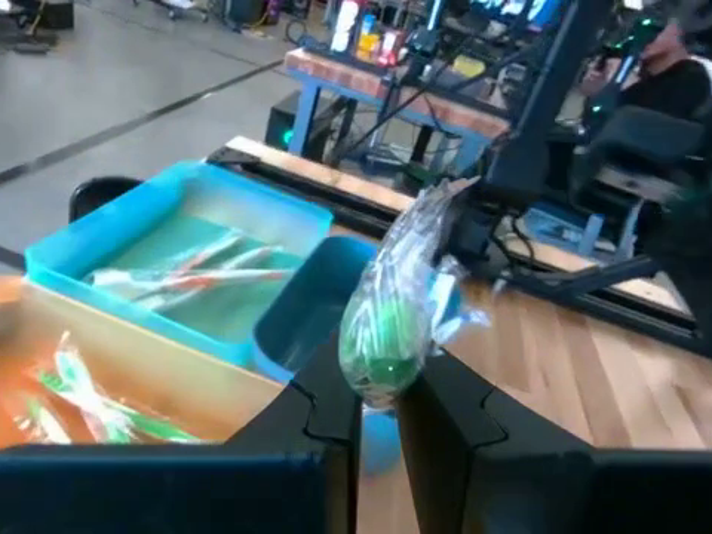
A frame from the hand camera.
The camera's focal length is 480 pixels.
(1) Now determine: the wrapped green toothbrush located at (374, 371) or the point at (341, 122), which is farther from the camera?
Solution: the point at (341, 122)
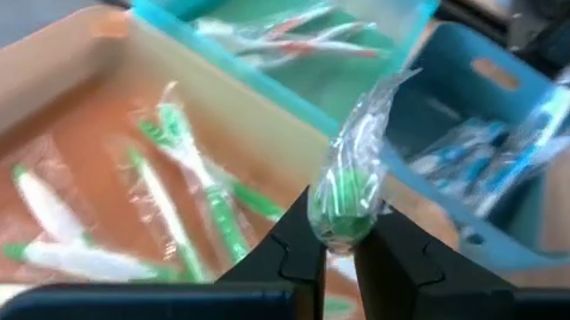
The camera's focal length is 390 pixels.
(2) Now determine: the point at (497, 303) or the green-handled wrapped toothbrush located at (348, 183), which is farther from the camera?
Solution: the green-handled wrapped toothbrush located at (348, 183)
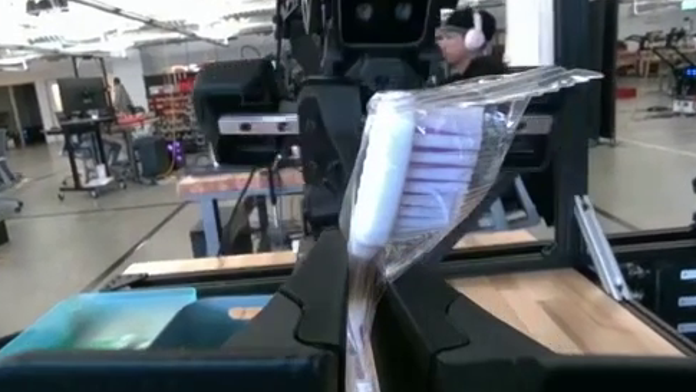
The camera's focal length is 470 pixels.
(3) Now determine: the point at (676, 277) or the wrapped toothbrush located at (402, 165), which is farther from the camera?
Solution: the point at (676, 277)
